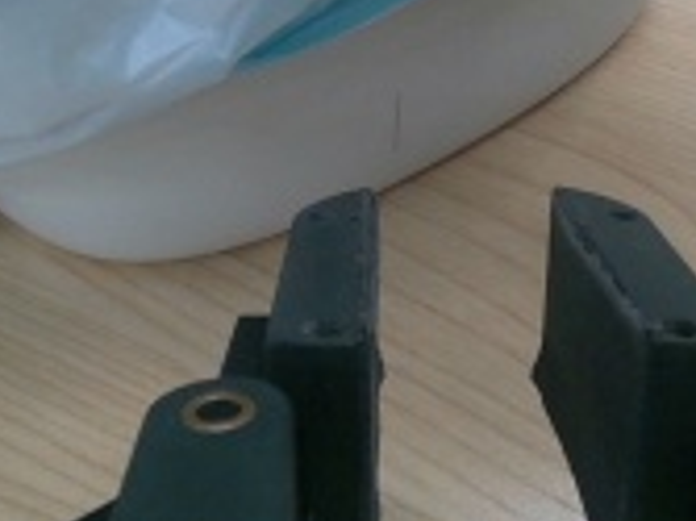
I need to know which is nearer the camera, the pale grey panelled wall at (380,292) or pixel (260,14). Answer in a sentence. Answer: I can't find the pale grey panelled wall in this picture.
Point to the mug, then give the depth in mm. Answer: I can't spot any mug.
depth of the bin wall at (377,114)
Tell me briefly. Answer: 169 mm from the camera.
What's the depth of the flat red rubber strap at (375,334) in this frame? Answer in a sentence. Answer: I'd need a view that shows the flat red rubber strap, and this one doesn't.
